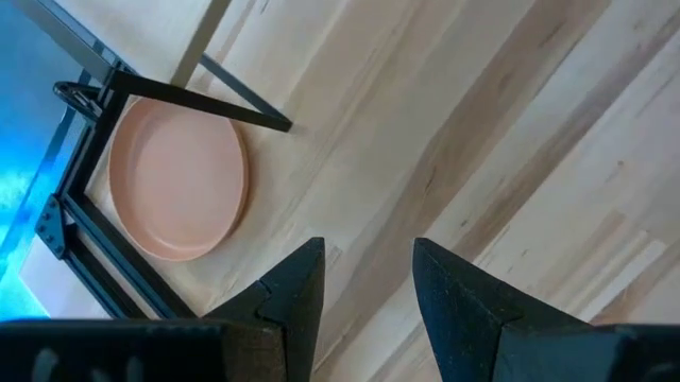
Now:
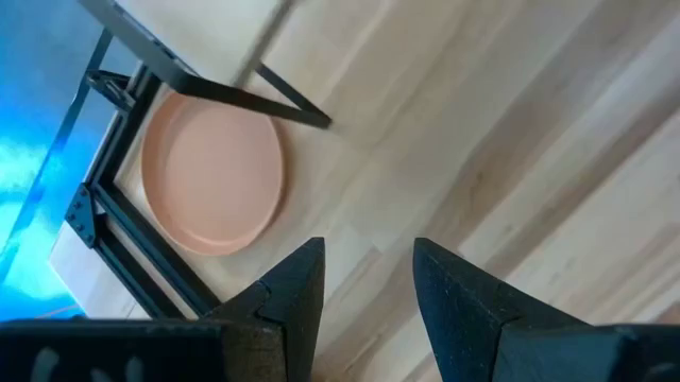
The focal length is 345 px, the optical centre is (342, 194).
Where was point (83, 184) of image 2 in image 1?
[53, 195]
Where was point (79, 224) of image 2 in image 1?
[48, 235]
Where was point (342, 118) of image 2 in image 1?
[302, 120]
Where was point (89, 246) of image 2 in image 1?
[59, 257]
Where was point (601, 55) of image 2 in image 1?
[542, 50]
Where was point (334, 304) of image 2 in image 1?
hidden
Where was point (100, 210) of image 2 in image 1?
[69, 220]
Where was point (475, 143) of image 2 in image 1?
[428, 139]
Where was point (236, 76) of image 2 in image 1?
[173, 74]
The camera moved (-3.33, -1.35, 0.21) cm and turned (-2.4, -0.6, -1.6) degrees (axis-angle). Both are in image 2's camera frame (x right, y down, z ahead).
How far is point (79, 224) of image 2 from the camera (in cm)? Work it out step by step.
Same point in image 1: (48, 235)
Lens distortion: small
Corrected for the turn = (48, 235) rotated by (2.4, 0.6, 1.6) degrees = (54, 212)
Parallax in x = 54 - 79 = -25 px
Pixels from centre = 54 - 342 = -288 px
Depth = (focal length * move right - pixels from centre * move ahead) / parallax = (345 * (-3.33) - (-288) * 0.21) / (-25) = (-1148.85 - (-60.48)) / (-25) = -1088.37 / (-25) = 43.5 cm
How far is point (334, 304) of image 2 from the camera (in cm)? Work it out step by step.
Same point in image 1: hidden, so can't triangulate
Estimated depth ~ 33.9 cm
